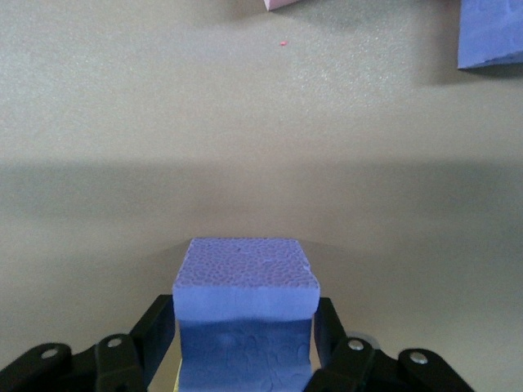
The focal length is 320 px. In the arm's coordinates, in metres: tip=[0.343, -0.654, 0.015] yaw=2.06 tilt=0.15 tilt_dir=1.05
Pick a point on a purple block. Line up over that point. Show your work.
Purple block: pixel (245, 273)
Spot straight below the gripper: (244, 318)
Gap right in the picture: about 0.001 m
Gap up in the picture: about 0.038 m
Picture right, in the arm's axes = (cos(yaw), sin(yaw)) = (cos(2.06), sin(2.06)) = (-0.470, 0.883)
Picture up, in the arm's axes = (-sin(yaw), cos(yaw)) = (-0.883, -0.470)
Move = gap right * picture right + gap up * picture up = 0.001 * (-0.470, 0.883) + 0.038 * (-0.883, -0.470) = (-0.034, -0.017) m
New position = tip + move = (0.343, -0.654) + (-0.034, -0.017) = (0.309, -0.671) m
Distance to move = sqrt((-0.034)^2 + (-0.017)^2) = 0.038 m
Lined up already (within 0.02 m)? 0.038 >= 0.02, so no
